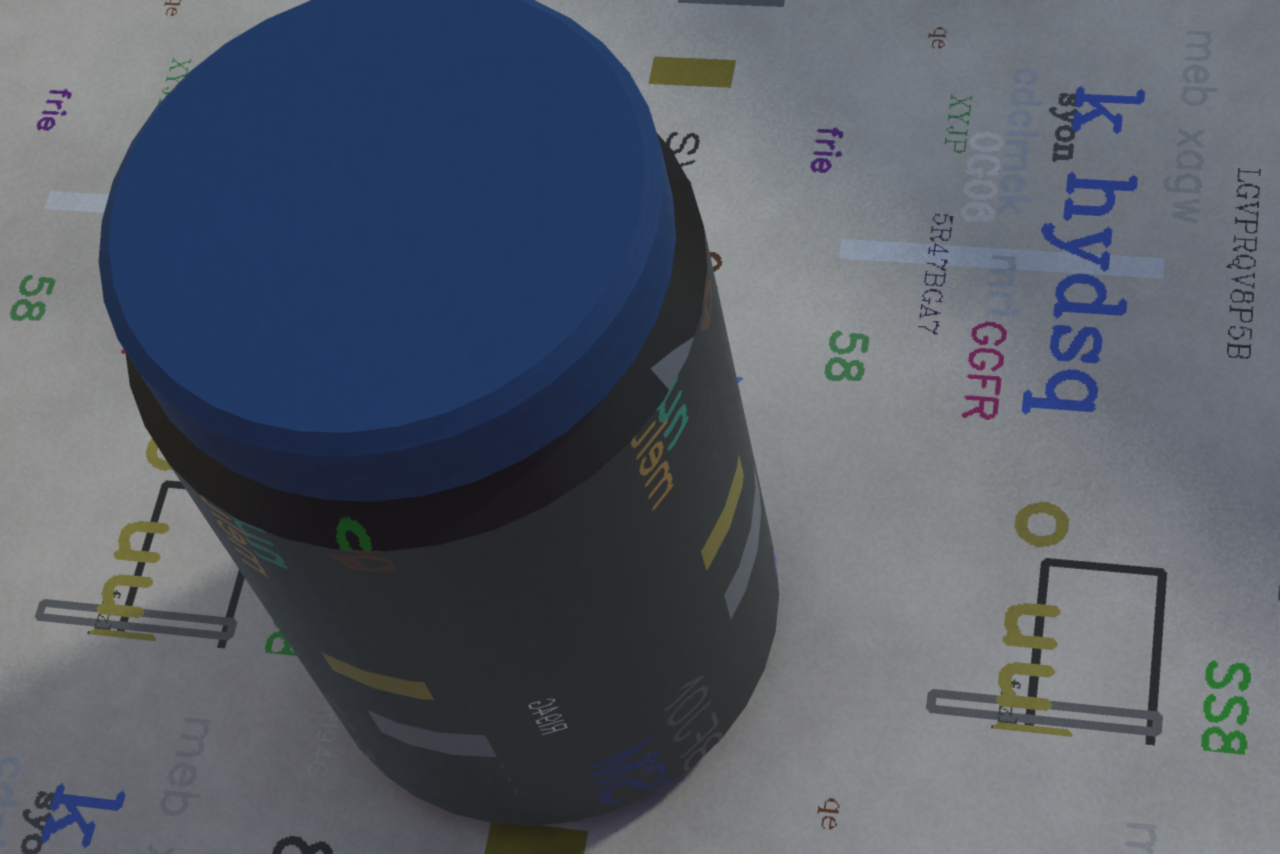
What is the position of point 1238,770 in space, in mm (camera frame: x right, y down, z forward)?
(91, 52, 353)

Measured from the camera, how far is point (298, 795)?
37.4 centimetres

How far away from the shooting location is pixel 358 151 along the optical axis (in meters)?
0.283

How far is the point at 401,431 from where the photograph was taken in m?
0.262

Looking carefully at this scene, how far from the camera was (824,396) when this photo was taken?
0.396 meters

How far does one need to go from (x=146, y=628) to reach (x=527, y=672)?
0.353ft

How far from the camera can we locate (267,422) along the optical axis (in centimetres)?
26.5

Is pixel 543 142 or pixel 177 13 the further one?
pixel 177 13

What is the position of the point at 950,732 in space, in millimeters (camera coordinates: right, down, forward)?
(49, 48, 363)

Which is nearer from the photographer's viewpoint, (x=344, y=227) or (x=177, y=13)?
(x=344, y=227)

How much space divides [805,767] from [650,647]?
2.13 inches

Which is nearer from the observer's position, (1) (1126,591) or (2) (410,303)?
(2) (410,303)

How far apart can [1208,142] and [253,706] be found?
193 mm

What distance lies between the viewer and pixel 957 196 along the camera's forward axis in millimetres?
413

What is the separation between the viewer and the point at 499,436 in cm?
26.7

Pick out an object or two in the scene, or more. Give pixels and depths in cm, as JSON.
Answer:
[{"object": "jar", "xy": [454, 393], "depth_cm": 26.3}]

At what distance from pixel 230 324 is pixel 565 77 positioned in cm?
5.1

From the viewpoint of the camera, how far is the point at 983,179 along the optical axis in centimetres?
41.4
